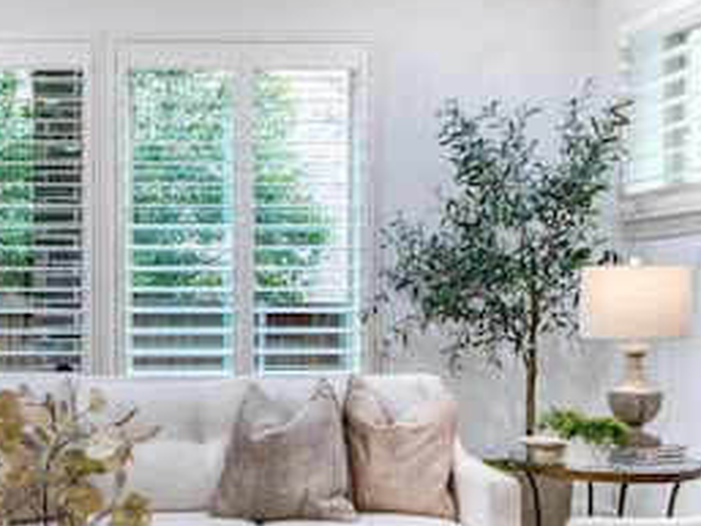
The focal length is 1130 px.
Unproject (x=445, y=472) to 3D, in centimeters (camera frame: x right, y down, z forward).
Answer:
(29, 67, 363)

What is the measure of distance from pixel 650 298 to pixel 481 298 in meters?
1.27

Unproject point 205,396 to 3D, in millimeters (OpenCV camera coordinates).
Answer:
(-493, 456, 3804)

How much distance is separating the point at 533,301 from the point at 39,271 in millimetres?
2105

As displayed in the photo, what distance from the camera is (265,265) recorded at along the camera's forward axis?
5028mm

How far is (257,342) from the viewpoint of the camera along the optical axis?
198 inches

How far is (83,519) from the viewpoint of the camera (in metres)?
1.78

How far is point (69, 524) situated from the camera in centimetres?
180

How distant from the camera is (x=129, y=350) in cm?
492

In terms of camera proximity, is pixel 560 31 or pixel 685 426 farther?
pixel 560 31

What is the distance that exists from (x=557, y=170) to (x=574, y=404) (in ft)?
3.86

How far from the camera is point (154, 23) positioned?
5.02 m

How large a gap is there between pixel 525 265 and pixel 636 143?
28.2 inches

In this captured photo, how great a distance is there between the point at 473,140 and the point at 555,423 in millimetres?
1622

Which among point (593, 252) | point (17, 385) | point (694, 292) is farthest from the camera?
point (593, 252)

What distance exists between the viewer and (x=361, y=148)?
514cm

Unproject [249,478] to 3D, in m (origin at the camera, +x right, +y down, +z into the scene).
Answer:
(-0.31, 0.67, 3.47)

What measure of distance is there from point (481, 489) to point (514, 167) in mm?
1792

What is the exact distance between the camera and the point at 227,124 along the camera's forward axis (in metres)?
5.03

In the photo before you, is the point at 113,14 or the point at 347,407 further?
the point at 113,14

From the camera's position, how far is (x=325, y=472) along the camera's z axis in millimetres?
3511

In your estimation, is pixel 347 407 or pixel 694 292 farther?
pixel 694 292

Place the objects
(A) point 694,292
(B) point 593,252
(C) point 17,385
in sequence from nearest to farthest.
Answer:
(C) point 17,385, (A) point 694,292, (B) point 593,252
